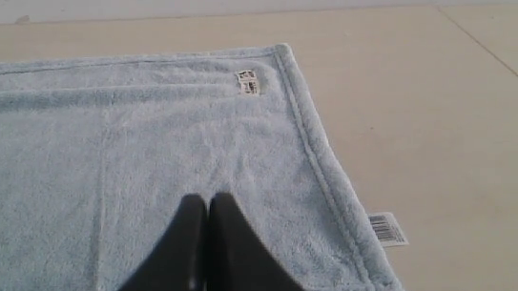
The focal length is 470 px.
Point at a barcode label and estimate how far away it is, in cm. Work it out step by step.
Pixel: (385, 229)
Opposite edges: (379, 213), (395, 245)
Apparent size = √((395 - 379)² + (245 - 213)²) = 36 px
Physical size ≈ 2.7 cm
Distance from the camera = focal length · physical size / apparent size = 470 · 2.7 / 36 = 35.2 cm
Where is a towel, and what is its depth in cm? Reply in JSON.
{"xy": [78, 169], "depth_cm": 40.2}
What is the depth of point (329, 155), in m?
0.410
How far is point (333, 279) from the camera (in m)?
0.309
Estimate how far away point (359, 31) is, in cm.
62.3
